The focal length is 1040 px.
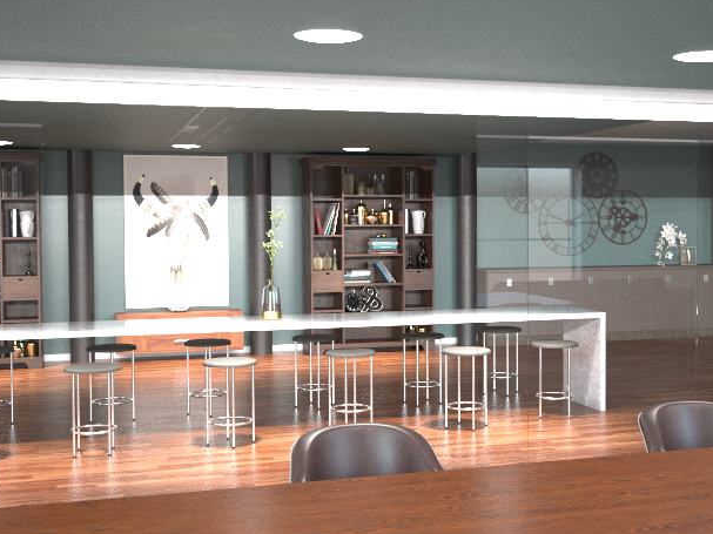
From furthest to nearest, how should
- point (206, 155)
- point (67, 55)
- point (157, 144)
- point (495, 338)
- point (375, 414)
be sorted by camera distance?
point (206, 155)
point (157, 144)
point (375, 414)
point (495, 338)
point (67, 55)

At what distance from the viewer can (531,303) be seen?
5.26m

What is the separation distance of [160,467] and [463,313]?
2.40 m

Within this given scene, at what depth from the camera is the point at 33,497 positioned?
15.5 feet

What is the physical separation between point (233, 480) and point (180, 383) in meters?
3.43

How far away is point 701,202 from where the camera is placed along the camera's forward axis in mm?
5472

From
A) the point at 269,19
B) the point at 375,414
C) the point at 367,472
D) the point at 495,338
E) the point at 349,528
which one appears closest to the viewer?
the point at 349,528

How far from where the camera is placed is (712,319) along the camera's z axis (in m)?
5.52

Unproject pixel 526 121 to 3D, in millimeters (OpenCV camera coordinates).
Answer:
(863, -738, 5218)

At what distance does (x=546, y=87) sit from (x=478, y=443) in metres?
1.82

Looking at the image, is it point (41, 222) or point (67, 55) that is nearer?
point (67, 55)

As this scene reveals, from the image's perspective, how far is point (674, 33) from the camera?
146 inches

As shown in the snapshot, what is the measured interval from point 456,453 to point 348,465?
312 centimetres

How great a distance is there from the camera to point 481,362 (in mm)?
5214

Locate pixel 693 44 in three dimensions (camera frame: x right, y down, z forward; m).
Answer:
(1.30, -0.86, 3.92)

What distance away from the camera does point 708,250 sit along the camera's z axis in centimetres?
550

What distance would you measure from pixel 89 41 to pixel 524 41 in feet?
5.38

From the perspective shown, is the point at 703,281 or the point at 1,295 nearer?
the point at 1,295

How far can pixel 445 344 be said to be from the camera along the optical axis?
11263mm

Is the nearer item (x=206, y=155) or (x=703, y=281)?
(x=703, y=281)

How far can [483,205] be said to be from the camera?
518 centimetres

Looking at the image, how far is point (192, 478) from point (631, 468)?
3365mm

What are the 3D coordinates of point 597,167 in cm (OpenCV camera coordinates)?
(125, -52, 532)
